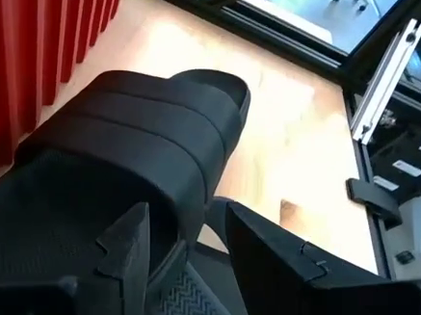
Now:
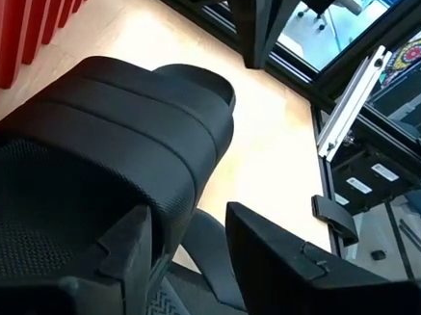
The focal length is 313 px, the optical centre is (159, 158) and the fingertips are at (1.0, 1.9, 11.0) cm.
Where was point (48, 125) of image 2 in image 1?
[71, 135]
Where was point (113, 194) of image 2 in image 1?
[135, 189]
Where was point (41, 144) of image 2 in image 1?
[70, 151]
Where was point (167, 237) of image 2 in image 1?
[181, 226]
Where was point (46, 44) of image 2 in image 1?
[80, 63]
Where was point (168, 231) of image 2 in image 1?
[181, 221]
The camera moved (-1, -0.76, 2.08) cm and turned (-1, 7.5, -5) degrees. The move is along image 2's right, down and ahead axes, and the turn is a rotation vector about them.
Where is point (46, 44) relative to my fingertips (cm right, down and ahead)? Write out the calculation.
Match in image 1: (80, 63)
Lens distortion: small
Without the rotation = (80, 63) rotated by (1, -7.5, 5) degrees = (44, 44)
Shift in x = 44 − 46 = -2 px, too small to triangulate
Depth by eye ≈ 25.9 cm
Right of the camera = (x − centre x) × depth / focal length = (46 − 159) × 25.9 / 313 = -9.4 cm
Down from the camera = (y − centre y) × depth / focal length = (44 − 158) × 25.9 / 313 = -9.4 cm
Offset = (right, down, depth) − fingertips = (-9.4, -9.4, 25.9) − (1.0, 1.9, 11.0) = (-10.4, -11.3, 14.9) cm
Between the fingers? no
